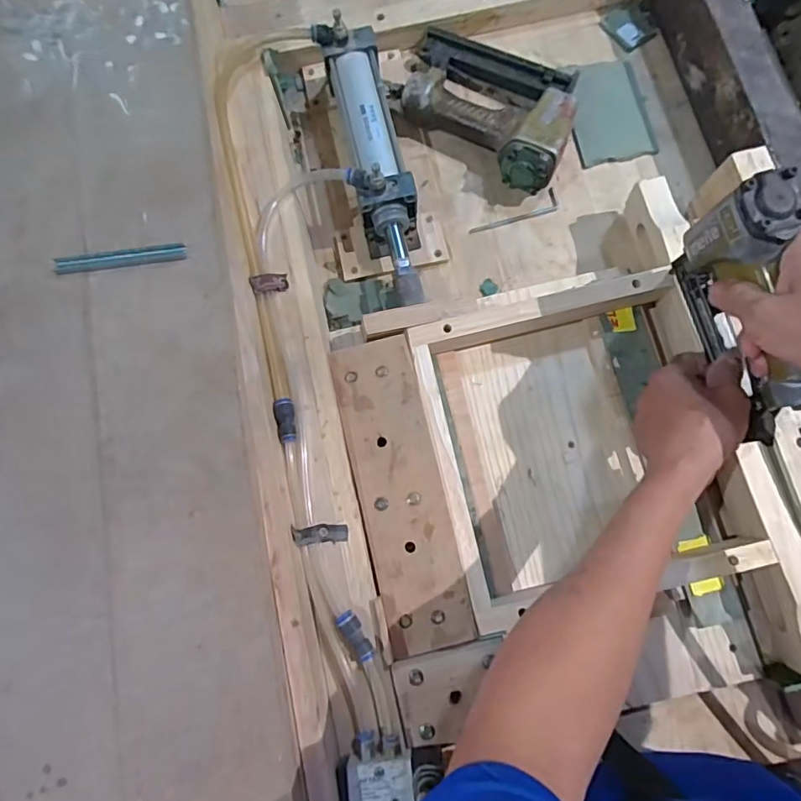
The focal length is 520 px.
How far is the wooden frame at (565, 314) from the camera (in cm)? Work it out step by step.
Edges: (594, 279), (671, 589)
Physical size ≈ 31.3 cm
Size in the image = √((671 − 594)² + (589 − 279)²) = 319 px
Depth = focal length × physical size ÷ size in the image = 520 × 31.3 ÷ 319 = 51.0 cm
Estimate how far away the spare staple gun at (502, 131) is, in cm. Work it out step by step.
Edges: (389, 85), (566, 144)
Physical size ≈ 21.7 cm
Size in the image = √((566 − 389)² + (144 − 85)²) = 187 px
Depth = focal length × physical size ÷ size in the image = 520 × 21.7 ÷ 187 = 60.3 cm
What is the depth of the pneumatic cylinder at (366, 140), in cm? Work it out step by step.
Edges: (337, 9), (415, 304)
Physical size ≈ 33.4 cm
Size in the image = √((415 − 337)² + (304 − 9)²) = 305 px
Depth = focal length × physical size ÷ size in the image = 520 × 33.4 ÷ 305 = 56.9 cm
